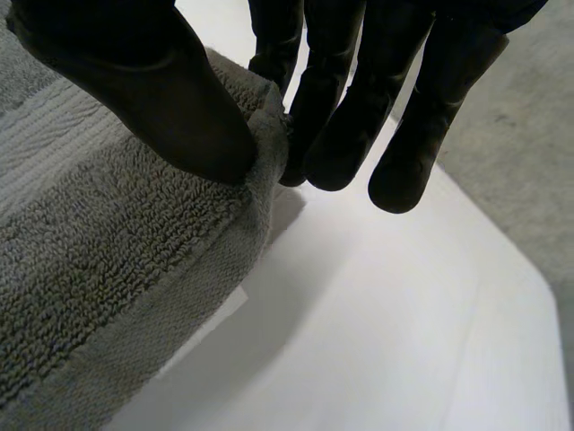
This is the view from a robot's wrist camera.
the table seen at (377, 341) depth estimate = 23.1 centimeters.
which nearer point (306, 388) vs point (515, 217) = Point (306, 388).
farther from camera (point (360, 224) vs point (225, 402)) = Point (360, 224).
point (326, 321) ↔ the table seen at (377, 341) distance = 4.3 centimeters.
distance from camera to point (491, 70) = 48.4 centimeters.
